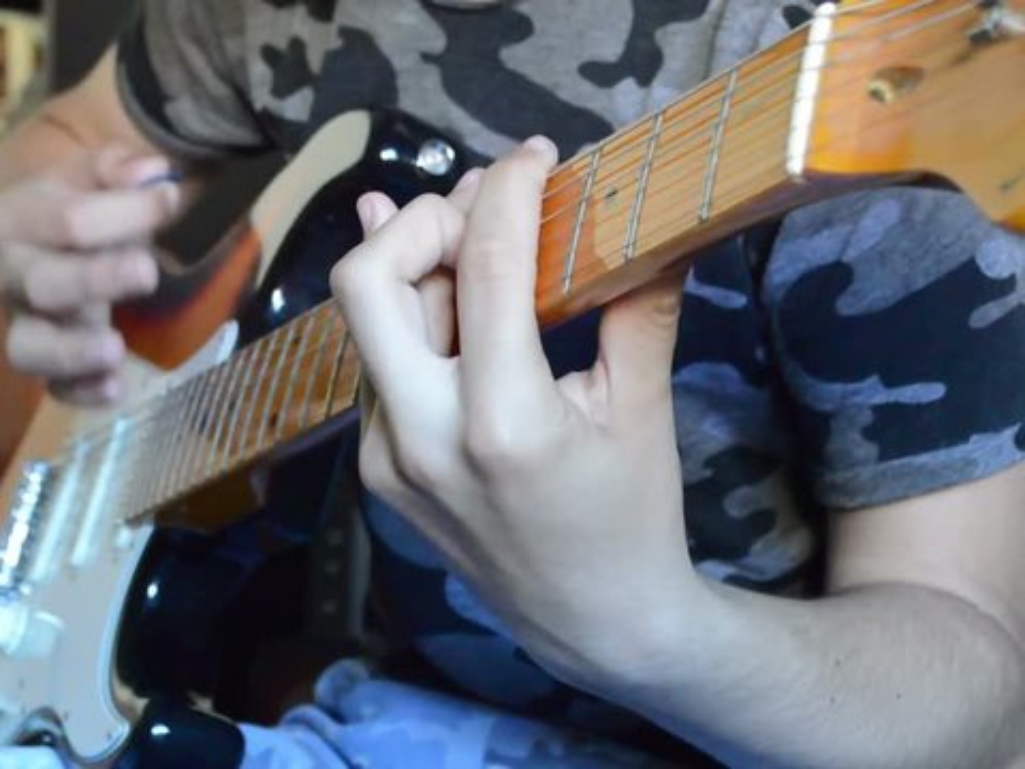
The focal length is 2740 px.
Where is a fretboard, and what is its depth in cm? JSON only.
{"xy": [575, 276], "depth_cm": 116.6}
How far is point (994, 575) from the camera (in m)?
1.315
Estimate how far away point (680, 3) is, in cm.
143.5
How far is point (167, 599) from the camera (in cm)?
155.6
